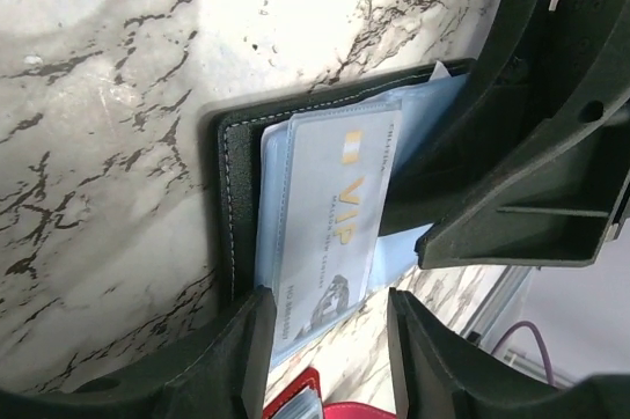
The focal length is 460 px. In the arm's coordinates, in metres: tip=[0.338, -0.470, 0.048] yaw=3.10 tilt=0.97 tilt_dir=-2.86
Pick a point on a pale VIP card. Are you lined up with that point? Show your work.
Pale VIP card: pixel (342, 149)
Going straight down, the gripper lands at: (291, 280)
Error right in the picture ≈ 0.025 m
Error up in the picture ≈ 0.040 m
Picture right, in the arm's axes = (cos(yaw), sin(yaw)) = (cos(3.10), sin(3.10)) = (-0.999, 0.042)
Picture up, in the arm's axes = (-sin(yaw), cos(yaw)) = (-0.042, -0.999)
Move = error right · picture right + error up · picture up = 0.025 · (-0.999, 0.042) + 0.040 · (-0.042, -0.999) = (-0.027, -0.039) m
New position = tip + move = (0.338, -0.470) + (-0.027, -0.039) = (0.311, -0.509) m
Length of the move = √((-0.027)² + (-0.039)²) = 0.047 m
Lined up (within 0.02 m)? 0.047 ≥ 0.02, so no
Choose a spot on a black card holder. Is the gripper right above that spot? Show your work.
Black card holder: pixel (239, 126)
Going straight down, the gripper lands at: (291, 280)
Error right in the picture ≈ -0.012 m
Error up in the picture ≈ 0.059 m
Picture right, in the arm's axes = (cos(yaw), sin(yaw)) = (cos(3.10), sin(3.10)) = (-0.999, 0.042)
Picture up, in the arm's axes = (-sin(yaw), cos(yaw)) = (-0.042, -0.999)
Move = error right · picture right + error up · picture up = -0.012 · (-0.999, 0.042) + 0.059 · (-0.042, -0.999) = (0.010, -0.059) m
New position = tip + move = (0.338, -0.470) + (0.010, -0.059) = (0.348, -0.529) m
Length of the move = √(0.010² + (-0.059)²) = 0.060 m
Lined up (within 0.02 m)? 0.060 ≥ 0.02, so no
